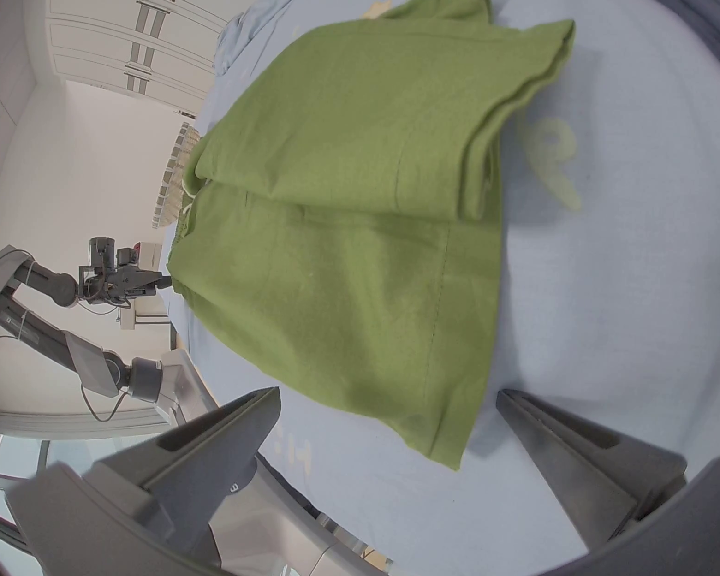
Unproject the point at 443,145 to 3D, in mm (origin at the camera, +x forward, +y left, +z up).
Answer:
(72, -28, 49)

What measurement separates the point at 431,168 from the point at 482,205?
0.073 feet

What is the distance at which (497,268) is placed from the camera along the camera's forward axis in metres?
0.076

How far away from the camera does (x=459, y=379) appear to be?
0.081 m

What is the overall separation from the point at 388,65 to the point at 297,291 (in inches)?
5.34

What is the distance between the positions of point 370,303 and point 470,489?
0.297 ft

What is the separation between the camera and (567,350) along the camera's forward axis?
0.059m

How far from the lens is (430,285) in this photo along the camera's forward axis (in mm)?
89

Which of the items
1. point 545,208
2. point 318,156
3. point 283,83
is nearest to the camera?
point 545,208

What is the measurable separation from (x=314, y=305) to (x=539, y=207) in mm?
109

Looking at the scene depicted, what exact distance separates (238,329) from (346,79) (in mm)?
189

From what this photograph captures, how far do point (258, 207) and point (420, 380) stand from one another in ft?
0.573

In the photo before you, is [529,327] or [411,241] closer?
[529,327]

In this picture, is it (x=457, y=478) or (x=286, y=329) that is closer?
(x=457, y=478)

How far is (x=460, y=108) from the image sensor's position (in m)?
0.070

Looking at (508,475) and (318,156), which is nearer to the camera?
(508,475)

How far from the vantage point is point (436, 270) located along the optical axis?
89 mm

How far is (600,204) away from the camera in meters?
0.052

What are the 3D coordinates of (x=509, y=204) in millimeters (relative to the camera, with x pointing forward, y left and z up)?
(73, -54, 30)

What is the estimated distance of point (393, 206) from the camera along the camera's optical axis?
91 millimetres

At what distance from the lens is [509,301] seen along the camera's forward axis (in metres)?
0.073

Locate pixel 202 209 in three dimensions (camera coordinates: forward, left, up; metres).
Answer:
(0.295, 0.222, 0.106)

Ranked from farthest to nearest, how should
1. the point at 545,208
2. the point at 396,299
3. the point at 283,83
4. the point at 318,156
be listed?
the point at 283,83
the point at 318,156
the point at 396,299
the point at 545,208
